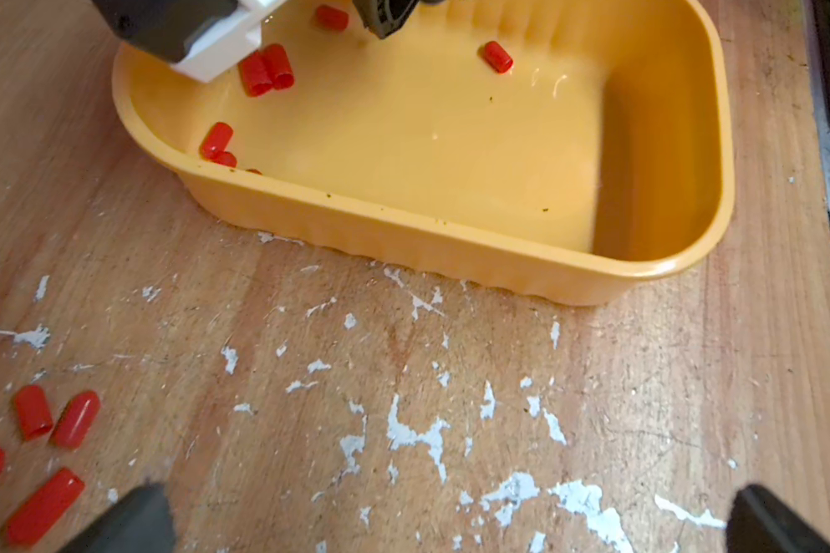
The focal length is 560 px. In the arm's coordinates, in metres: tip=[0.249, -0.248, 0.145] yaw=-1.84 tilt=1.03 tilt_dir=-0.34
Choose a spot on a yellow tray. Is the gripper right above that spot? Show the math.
Yellow tray: at (546, 179)
Where the gripper would land: (403, 539)
Offset right in the picture: about 0.070 m
Offset up in the picture: about 0.150 m
Picture right, in the arm's axes = (cos(yaw), sin(yaw)) = (cos(-1.84), sin(-1.84)) = (-0.266, -0.964)
Picture up, in the arm's axes = (-sin(yaw), cos(yaw)) = (0.964, -0.266)
Move = offset right * picture right + offset up * picture up = 0.070 * (-0.266, -0.964) + 0.150 * (0.964, -0.266) = (0.126, -0.107) m
New position = tip + move = (0.249, -0.248) + (0.126, -0.107) = (0.375, -0.355) m
Distance to move = sqrt(0.126^2 + (-0.107)^2) = 0.165 m
Lined up (within 0.02 m)? 0.165 >= 0.02, so no
